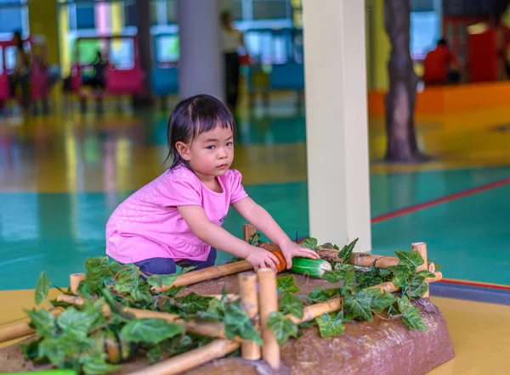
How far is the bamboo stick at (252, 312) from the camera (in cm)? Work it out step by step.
Edge pixels: (246, 272), (251, 360)
Physical size ≈ 22.1 cm
Size in pixels = sqrt((251 - 246)^2 + (360 - 272)^2) = 88 px
Focal length ≈ 810 px
Distance from the camera = focal length * physical size / size in pixels = 810 * 22.1 / 88 = 203.4 cm
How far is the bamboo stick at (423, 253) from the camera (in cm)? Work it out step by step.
Edge pixels: (419, 242), (423, 297)
Physical size ≈ 17.8 cm
Size in pixels = sqrt((423 - 419)^2 + (297 - 242)^2) = 55 px
Distance from the camera = focal length * physical size / size in pixels = 810 * 17.8 / 55 = 262.1 cm
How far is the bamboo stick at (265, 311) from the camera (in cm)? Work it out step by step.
Edge pixels: (266, 267), (272, 367)
Physical size ≈ 25.2 cm
Size in pixels = sqrt((272 - 266)^2 + (367 - 267)^2) = 100 px
Distance from the camera = focal length * physical size / size in pixels = 810 * 25.2 / 100 = 204.1 cm
